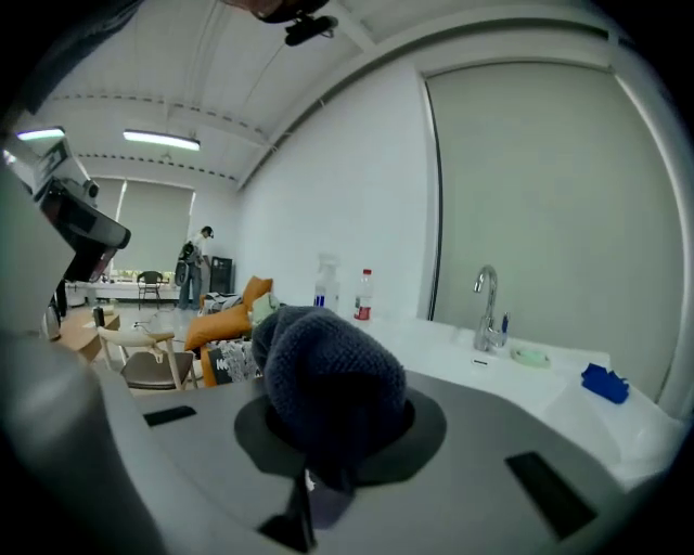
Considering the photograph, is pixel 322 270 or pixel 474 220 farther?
pixel 474 220

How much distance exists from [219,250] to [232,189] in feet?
4.692

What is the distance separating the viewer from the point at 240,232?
2674mm

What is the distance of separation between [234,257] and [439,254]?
3436 millimetres

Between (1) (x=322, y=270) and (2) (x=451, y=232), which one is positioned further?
(2) (x=451, y=232)

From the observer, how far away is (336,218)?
3.233ft

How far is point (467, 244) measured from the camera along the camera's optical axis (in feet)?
2.105

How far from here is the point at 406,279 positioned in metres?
0.676

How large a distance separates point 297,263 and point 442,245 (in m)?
1.016

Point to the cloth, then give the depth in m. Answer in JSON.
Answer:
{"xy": [332, 389], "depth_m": 0.062}

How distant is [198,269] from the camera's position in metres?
2.538

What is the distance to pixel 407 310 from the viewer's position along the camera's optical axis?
667 millimetres

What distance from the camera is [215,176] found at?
262.6 cm

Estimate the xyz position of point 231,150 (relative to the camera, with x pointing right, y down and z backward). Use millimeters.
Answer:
(-1944, -2223, -1973)

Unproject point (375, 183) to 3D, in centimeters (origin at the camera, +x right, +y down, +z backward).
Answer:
(15.7, -52.8, -79.8)

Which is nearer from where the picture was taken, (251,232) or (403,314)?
(403,314)

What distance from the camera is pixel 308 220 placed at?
3.923ft

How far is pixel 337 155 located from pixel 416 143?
0.613 metres
